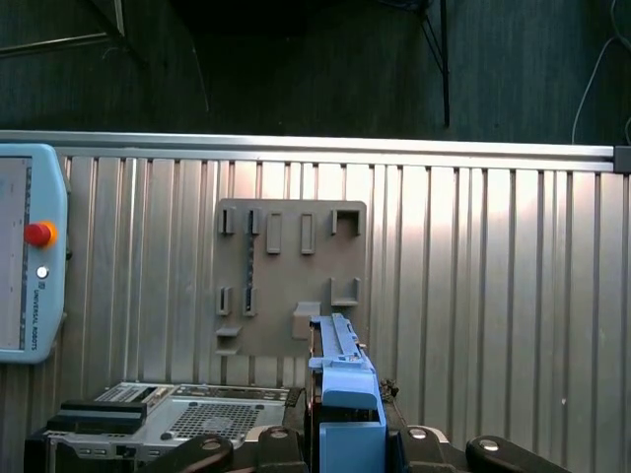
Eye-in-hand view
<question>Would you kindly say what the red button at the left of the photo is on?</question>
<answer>On the light blue teach pendant</answer>
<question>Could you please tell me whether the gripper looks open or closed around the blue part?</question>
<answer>Closed on the blue part</answer>
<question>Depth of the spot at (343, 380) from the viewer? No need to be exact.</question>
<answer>It's 0.13m away.</answer>
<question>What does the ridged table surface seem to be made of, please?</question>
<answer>The ridged table surface seems to be made of metal, probably aluminium.</answer>
